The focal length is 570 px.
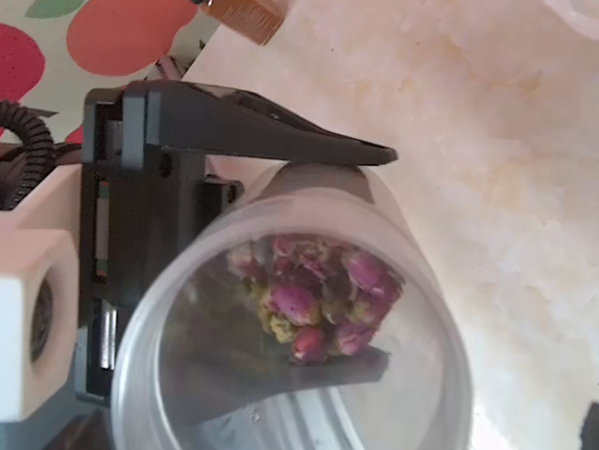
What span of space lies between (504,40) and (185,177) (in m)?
0.346

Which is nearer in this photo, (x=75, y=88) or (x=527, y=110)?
(x=527, y=110)

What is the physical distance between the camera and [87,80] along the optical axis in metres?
0.737

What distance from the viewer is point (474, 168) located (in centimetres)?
42.9

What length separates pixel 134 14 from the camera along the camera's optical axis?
69.9 cm

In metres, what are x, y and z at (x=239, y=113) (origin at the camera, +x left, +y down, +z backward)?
(0.017, -0.031, -0.162)

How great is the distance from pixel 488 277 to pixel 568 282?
5.6 cm

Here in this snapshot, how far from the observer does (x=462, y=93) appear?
445 mm

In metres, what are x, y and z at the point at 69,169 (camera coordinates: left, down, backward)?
(0.068, -0.017, -0.174)

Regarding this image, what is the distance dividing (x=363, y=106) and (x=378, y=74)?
3.1cm

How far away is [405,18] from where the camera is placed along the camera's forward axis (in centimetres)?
49.5

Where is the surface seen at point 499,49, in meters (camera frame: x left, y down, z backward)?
(-0.162, -0.132, -0.429)

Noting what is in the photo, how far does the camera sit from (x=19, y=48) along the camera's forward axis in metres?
0.670

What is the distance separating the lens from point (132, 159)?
168 millimetres

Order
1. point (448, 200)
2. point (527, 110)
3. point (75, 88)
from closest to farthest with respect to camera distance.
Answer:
1. point (527, 110)
2. point (448, 200)
3. point (75, 88)

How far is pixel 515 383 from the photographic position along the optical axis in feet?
1.275

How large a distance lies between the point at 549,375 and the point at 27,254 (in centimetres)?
34.9

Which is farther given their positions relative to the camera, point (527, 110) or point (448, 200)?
point (448, 200)

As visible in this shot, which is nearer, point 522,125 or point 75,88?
point 522,125

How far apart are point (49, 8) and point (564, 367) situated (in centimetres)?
62.8

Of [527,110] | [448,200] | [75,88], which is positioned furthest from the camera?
[75,88]

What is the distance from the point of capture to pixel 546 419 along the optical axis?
373mm

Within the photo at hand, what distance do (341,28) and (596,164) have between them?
0.280m
